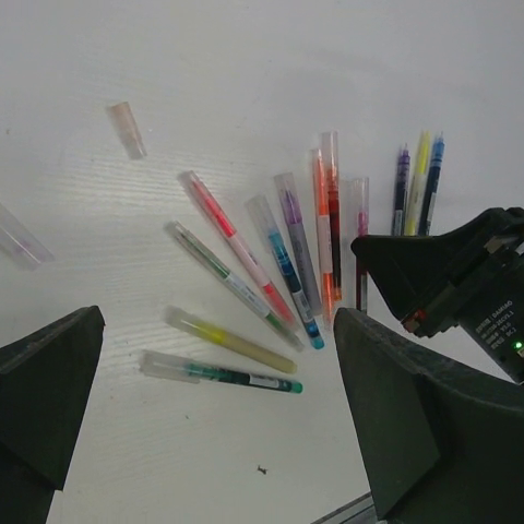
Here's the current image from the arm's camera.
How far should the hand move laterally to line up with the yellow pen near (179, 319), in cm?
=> left by 3.1
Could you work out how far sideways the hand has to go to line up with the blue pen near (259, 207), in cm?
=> right by 2.5
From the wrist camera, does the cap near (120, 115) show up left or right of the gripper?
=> left
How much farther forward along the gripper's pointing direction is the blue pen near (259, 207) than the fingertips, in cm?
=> 15.2
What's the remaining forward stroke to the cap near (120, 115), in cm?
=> 14.9
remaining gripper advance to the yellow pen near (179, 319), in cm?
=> 7.3
